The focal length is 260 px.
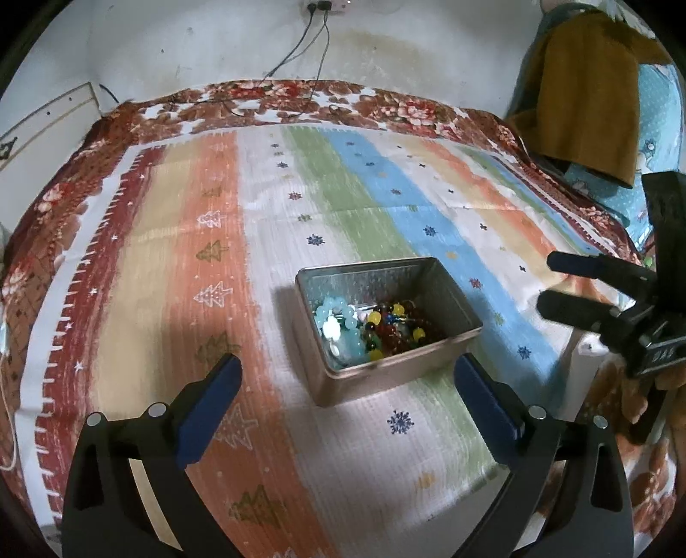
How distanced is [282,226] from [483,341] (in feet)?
0.971

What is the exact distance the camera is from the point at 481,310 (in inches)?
12.02

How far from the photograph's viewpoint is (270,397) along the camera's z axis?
7.60 inches

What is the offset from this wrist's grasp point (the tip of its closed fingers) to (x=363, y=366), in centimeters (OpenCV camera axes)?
(1.1, 1.7, 2.8)

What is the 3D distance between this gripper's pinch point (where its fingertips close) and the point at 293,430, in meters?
0.101

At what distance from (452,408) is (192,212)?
0.413 meters

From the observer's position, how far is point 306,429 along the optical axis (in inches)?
7.16

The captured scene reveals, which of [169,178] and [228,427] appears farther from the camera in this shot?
[169,178]

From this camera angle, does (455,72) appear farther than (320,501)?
Yes

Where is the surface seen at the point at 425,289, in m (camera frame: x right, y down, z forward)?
(0.083, 0.007, 0.270)

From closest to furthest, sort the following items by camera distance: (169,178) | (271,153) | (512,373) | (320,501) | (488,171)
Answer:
(320,501) < (512,373) < (169,178) < (271,153) < (488,171)

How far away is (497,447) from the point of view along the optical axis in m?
0.063

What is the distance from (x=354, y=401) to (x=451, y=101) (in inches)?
56.86

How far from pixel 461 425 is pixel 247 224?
1.142 feet

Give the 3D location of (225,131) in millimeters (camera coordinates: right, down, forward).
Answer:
(-313, -390, 546)

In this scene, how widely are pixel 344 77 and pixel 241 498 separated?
1271 millimetres

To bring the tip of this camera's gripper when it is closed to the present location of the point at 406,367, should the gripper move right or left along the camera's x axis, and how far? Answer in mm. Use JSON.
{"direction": "right", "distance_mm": 45}

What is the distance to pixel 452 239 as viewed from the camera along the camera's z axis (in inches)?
15.81

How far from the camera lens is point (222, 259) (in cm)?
28.6

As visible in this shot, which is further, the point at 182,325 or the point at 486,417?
the point at 182,325

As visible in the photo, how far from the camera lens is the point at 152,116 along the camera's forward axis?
549 mm

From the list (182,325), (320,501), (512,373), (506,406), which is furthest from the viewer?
(512,373)

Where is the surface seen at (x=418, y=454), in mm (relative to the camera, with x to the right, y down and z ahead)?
(59, 142, 180)

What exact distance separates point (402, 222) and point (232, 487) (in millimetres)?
405

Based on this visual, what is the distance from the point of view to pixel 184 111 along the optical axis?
1.946 ft

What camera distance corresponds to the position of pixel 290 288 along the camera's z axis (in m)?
0.277

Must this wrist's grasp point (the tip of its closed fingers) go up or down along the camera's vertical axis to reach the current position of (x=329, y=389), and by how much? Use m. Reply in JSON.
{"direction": "down", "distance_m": 0.038}
